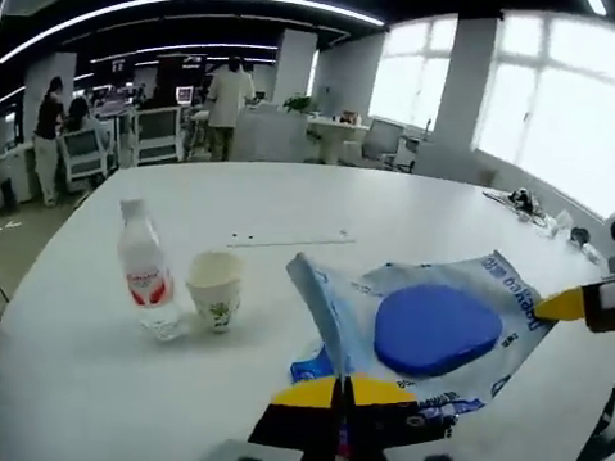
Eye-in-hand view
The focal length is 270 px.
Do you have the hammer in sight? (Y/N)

N

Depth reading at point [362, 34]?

4.30 m

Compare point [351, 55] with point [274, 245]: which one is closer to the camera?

Point [274, 245]

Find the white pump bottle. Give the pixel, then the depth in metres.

I can't see the white pump bottle here.

